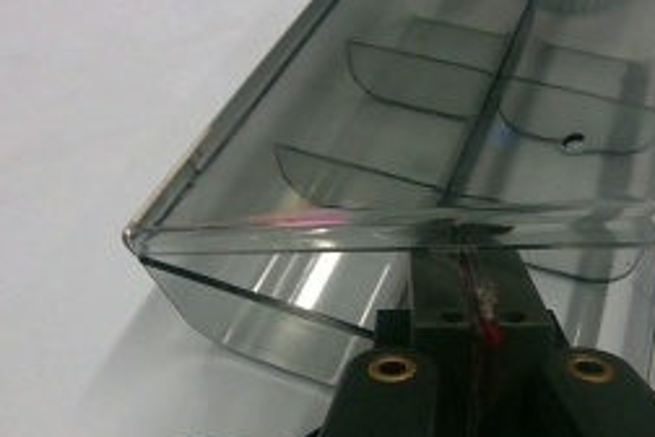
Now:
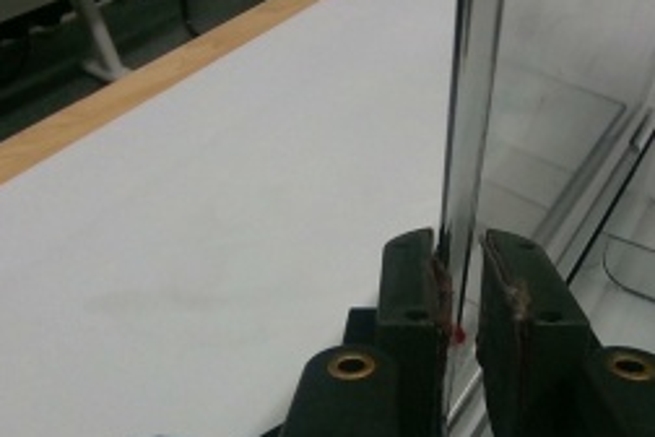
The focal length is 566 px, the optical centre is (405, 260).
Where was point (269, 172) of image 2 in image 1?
[11, 39]
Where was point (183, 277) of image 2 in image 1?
out of view
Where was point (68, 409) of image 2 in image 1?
out of view
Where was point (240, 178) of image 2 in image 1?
out of view
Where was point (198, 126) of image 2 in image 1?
out of view
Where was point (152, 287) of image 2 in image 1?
out of view
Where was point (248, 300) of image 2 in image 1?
out of view
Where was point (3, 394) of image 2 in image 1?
out of view
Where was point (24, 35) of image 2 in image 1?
out of view
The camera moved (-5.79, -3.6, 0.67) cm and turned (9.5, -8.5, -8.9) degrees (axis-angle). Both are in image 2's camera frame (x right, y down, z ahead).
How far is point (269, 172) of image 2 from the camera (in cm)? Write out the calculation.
In image 1: (11, 39)
Lens distortion: small
With the camera's turn undone = (11, 39) rotated by (-9.5, 8.5, 8.9) degrees = (167, 110)
Disparity in x = 167 - 269 = -102 px
Pixels from centre = 167 - 405 = -238 px
Depth = (focal length * move right - pixels from centre * move ahead) / disparity = (566 * (-5.79) - (-238) * 0.67) / (-102) = (-3277.14 - (-159.46)) / (-102) = -3117.68 / (-102) = 30.6 cm
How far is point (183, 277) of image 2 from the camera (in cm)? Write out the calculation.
In image 1: out of view, so can't triangulate
Depth: about 24.9 cm
